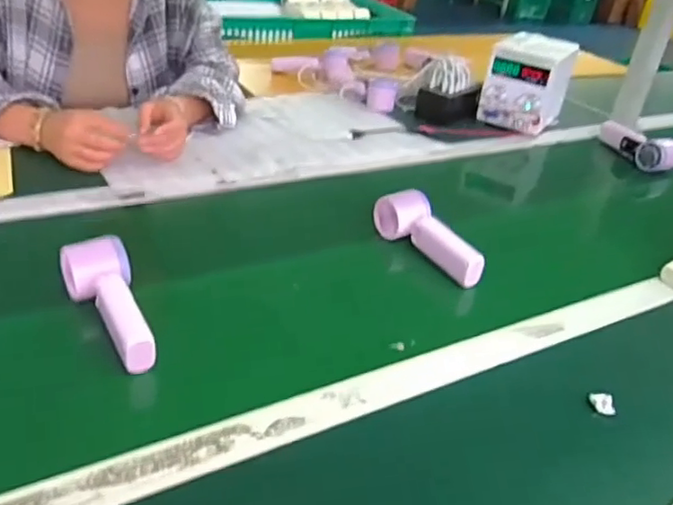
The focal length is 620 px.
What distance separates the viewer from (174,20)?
1082mm

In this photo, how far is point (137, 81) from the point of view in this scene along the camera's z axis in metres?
1.08

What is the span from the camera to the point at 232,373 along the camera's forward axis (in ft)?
2.39

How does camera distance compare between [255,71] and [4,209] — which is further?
[255,71]

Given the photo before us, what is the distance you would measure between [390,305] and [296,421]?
0.30m

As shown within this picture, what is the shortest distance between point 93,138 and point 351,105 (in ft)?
1.78

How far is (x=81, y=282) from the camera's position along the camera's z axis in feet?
1.96

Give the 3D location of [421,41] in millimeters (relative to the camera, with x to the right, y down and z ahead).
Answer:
(206, -508, 1490)

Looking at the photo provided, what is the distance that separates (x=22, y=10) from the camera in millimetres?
951

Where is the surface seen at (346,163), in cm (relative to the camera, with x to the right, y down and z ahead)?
(1.6, -14.1, 98.6)

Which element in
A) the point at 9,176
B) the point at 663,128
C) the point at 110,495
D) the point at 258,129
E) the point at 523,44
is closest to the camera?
the point at 110,495

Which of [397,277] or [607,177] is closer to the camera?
[397,277]

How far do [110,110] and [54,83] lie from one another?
0.311ft

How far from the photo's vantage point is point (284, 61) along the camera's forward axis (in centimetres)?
133.3

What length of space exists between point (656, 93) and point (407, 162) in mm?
2050

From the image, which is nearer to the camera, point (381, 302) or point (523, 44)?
point (381, 302)

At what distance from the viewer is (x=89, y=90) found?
104.2 cm

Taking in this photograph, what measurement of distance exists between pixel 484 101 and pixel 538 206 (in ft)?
0.94

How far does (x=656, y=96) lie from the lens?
2.57 meters

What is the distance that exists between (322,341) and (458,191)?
0.66 metres

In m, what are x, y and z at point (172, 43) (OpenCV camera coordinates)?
(-0.291, -0.370, 1.095)

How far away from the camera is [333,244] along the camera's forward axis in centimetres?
80.8

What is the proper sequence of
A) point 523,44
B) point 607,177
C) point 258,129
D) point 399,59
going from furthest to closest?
1. point 399,59
2. point 607,177
3. point 523,44
4. point 258,129
